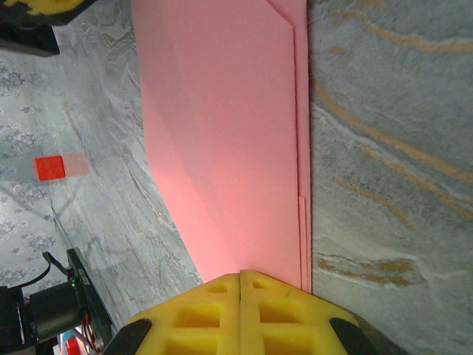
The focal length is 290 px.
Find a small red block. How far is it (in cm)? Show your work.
Position in the image: (49, 166)
Opposite edges: (47, 156), (51, 179)
Span in pixels = sqrt((51 - 47)^2 + (179 - 156)^2) = 23 px
True span ≈ 3.0 cm
Distance from the camera = focal length * true span / span in pixels = 290 * 3.0 / 23 = 37.8 cm
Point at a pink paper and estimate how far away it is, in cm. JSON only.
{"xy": [224, 66], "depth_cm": 8.5}
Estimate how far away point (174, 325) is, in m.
0.065
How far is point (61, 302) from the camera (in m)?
0.370
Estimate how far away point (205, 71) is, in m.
0.093
